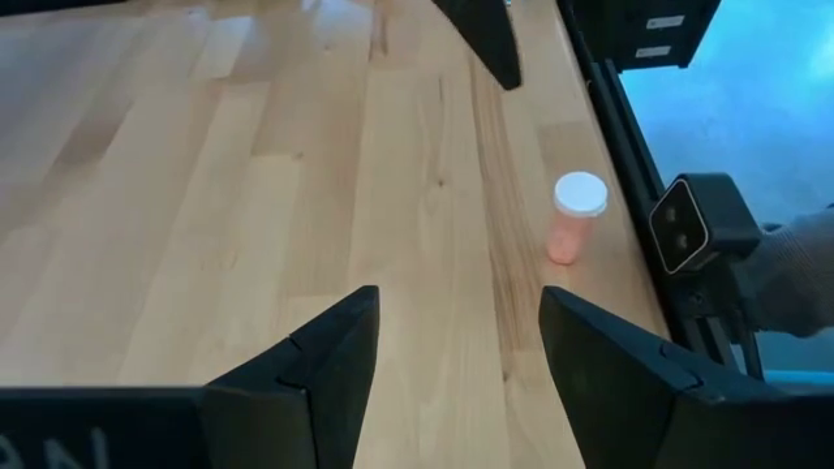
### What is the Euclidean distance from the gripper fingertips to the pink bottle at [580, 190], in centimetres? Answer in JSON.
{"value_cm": 14.2}

